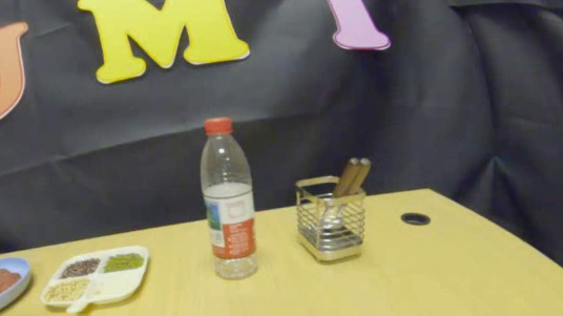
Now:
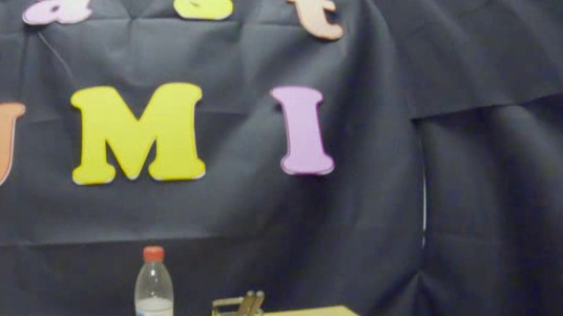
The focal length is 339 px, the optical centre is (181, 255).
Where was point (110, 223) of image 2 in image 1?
[151, 118]
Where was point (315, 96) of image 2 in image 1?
out of view
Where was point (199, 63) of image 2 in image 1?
out of view
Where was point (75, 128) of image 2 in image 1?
[89, 30]
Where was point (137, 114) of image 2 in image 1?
[157, 5]
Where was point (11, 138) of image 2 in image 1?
[18, 56]
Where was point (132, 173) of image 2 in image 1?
[166, 62]
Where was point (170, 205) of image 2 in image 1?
[217, 89]
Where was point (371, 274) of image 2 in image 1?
[446, 157]
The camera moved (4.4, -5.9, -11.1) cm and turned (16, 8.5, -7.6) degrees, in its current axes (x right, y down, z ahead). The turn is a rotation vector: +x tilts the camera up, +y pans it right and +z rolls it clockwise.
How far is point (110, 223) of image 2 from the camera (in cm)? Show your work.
Match in image 1: (151, 118)
Lens distortion: too large to triangulate
Estimated depth ≈ 85.6 cm
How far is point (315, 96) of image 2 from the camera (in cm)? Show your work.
Match in image 1: out of view, so can't triangulate
Estimated depth ≈ 82.5 cm
